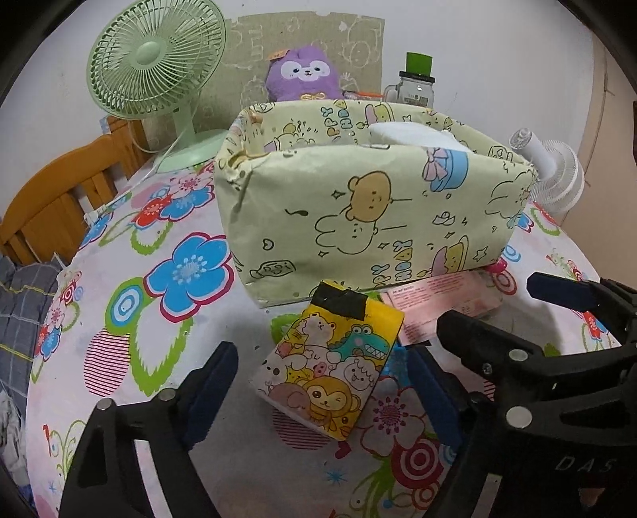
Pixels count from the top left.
Query: Which is further into the scene, the spot at x=267, y=173 or the spot at x=177, y=121?
Result: the spot at x=177, y=121
Query: Which is the more faraway one, the spot at x=304, y=264 or the spot at x=424, y=260?
Result: the spot at x=424, y=260
Query: Say how much deeper the spot at x=404, y=401 sits than the spot at x=433, y=366. Report lengths in mm.
Result: around 32mm
Query: distance camera the spot at x=519, y=287
Report lengths in mm.
Result: around 164mm
Query: Estimate the real-world distance between the spot at x=267, y=173 and the spot at x=424, y=260. Report lengths in mm.
Result: around 108mm
